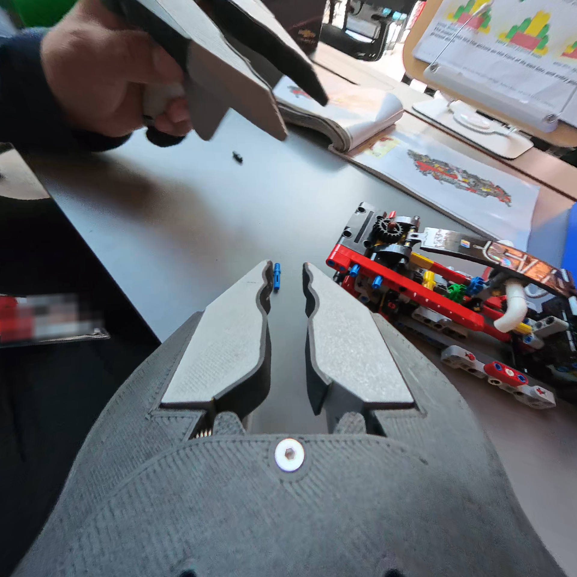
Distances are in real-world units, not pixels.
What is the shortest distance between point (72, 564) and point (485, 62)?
24.45 inches

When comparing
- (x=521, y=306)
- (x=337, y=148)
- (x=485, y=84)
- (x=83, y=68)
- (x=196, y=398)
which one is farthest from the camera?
(x=485, y=84)

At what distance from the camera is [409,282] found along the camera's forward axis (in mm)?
154

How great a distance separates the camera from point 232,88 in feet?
0.442

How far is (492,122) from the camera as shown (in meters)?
0.544

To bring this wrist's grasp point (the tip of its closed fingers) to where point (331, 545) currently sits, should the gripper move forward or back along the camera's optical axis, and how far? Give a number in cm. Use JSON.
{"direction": "back", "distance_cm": 11.4}

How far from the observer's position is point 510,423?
0.162 meters

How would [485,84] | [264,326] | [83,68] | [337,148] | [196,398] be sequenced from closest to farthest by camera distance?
[196,398] < [264,326] < [83,68] < [337,148] < [485,84]

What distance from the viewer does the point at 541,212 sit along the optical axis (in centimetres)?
34.3

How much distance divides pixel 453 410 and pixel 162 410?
7.5cm

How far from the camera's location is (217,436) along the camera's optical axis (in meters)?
0.056

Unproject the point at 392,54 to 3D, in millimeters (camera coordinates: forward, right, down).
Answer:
(3826, 1636, -3702)

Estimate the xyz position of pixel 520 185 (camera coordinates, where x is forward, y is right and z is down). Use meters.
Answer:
(0.367, 0.351, -0.157)

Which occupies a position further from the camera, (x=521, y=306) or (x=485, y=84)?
(x=485, y=84)

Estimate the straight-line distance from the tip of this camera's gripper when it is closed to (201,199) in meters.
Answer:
0.136

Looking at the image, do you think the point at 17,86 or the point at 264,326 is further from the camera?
the point at 17,86

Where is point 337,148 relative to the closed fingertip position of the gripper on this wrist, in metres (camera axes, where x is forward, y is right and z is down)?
(0.176, 0.067, -0.177)

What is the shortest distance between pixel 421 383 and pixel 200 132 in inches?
7.95

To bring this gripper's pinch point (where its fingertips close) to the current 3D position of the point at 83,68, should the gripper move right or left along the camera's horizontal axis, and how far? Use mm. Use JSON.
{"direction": "left", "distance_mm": 135}

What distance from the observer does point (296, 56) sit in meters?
0.168

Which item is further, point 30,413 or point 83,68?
point 30,413

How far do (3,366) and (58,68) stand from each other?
23.2 cm

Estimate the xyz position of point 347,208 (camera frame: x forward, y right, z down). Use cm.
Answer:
(26.7, 6.5, -8.8)

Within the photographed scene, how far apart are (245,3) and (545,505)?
359 millimetres

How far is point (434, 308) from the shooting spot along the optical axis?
15.0 centimetres

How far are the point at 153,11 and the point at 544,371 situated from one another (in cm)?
31.5

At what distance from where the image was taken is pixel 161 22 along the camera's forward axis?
0.121 m
